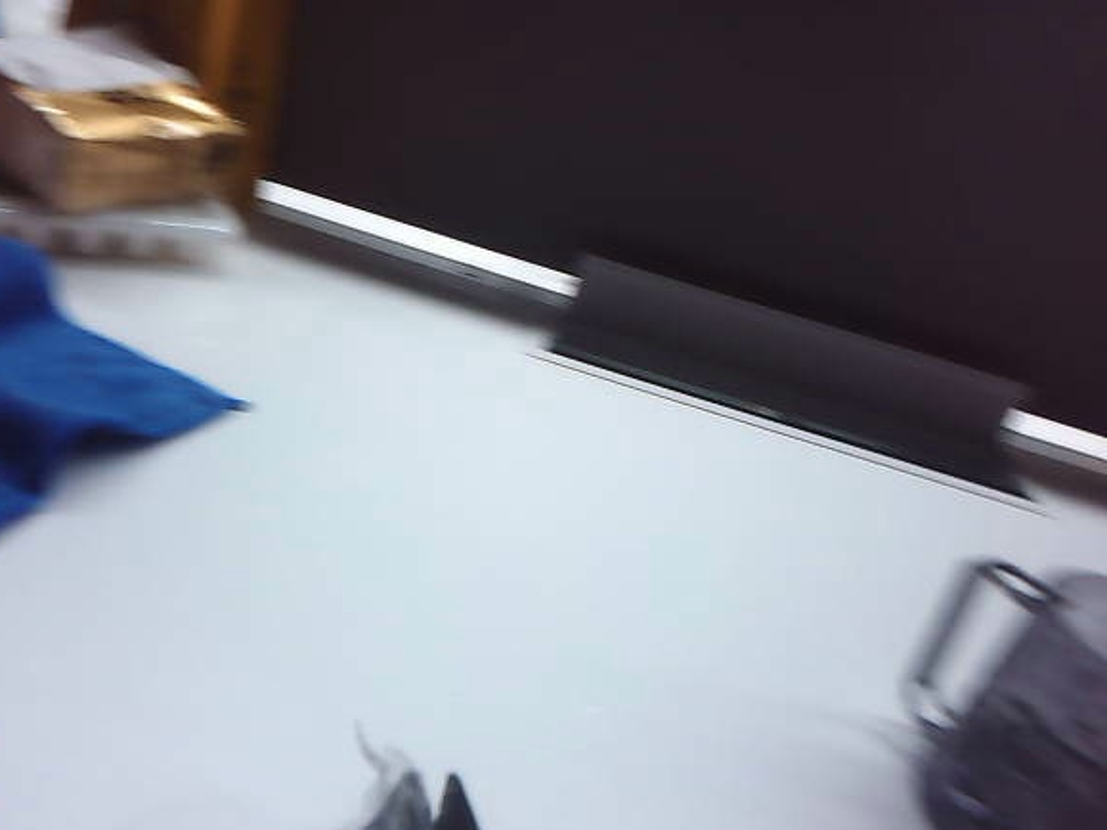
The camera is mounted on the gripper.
Prompt: How long is the low dark bracket, as best you can tell? Use inches. Number only.
Response: 14.1

Prompt: Which is the closer of the two, the low dark bracket or the cup?
Response: cup

Prompt: How far are the cup @ (1027, 748) and the crumpled golden-brown package @ (102, 134) from each other? Use inches. Number only.
Response: 22.9

Prompt: what's the real distance the white table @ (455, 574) to the low dark bracket @ (782, 364)
Use inches. Number only.
Response: 16.3

